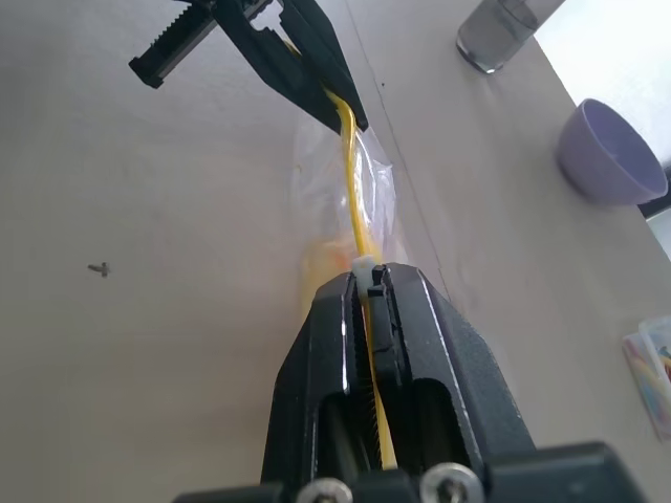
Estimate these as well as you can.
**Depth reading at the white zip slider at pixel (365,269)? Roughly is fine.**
4 inches

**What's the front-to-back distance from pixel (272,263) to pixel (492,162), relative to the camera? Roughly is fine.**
7 inches

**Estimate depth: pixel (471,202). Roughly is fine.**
13 inches

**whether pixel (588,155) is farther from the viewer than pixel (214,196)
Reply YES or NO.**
YES

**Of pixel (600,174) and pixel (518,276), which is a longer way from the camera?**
pixel (600,174)

